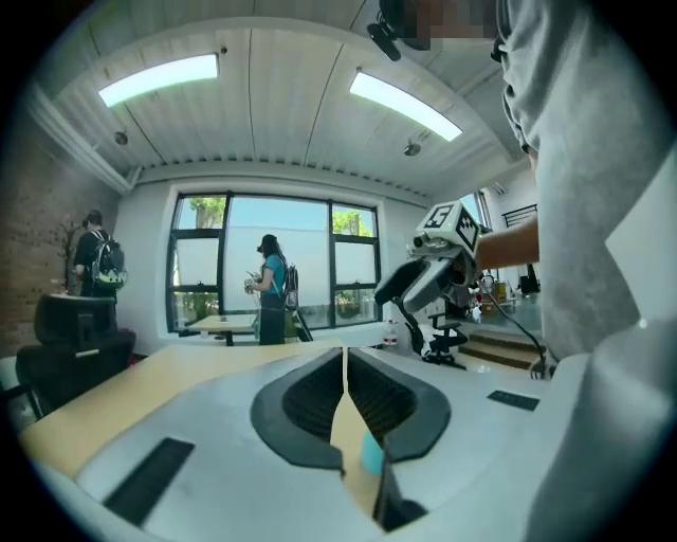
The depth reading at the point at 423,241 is 0.8 ft.
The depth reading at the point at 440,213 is 0.8 ft.
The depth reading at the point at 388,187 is 9.1 ft.
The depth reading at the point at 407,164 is 7.1 ft.
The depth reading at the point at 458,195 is 8.1 ft.
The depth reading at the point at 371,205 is 9.9 ft.
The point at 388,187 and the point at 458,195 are 4.5 ft apart.
